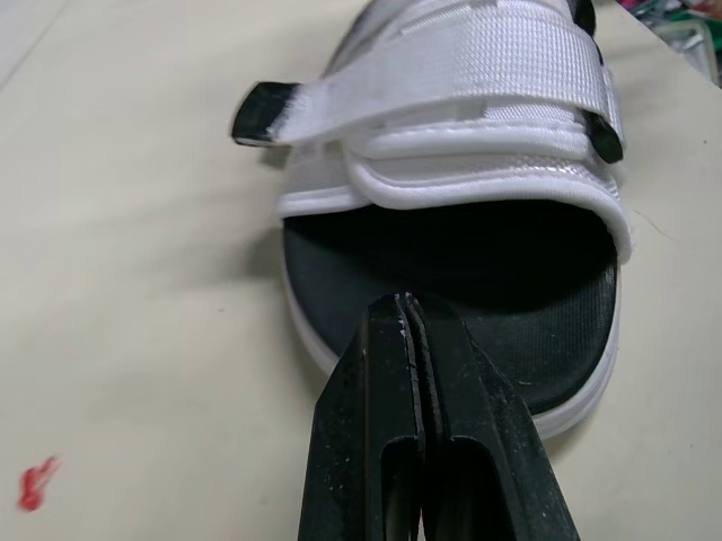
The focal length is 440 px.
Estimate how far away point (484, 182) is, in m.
0.095
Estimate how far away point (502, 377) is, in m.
0.070
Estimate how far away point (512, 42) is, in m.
0.095
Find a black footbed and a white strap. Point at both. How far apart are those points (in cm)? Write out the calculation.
Black footbed: pixel (555, 284), depth ~ 10.5 cm
White strap: pixel (487, 53), depth ~ 9.5 cm
Difference across the image ~ 5.4 cm
Depth difference = 10.5 - 9.5 = 1.0 cm
Total distance = sqrt(difference across the image**2 + depth difference**2) = sqrt(5.4**2 + 1.0**2) = 5.5 cm
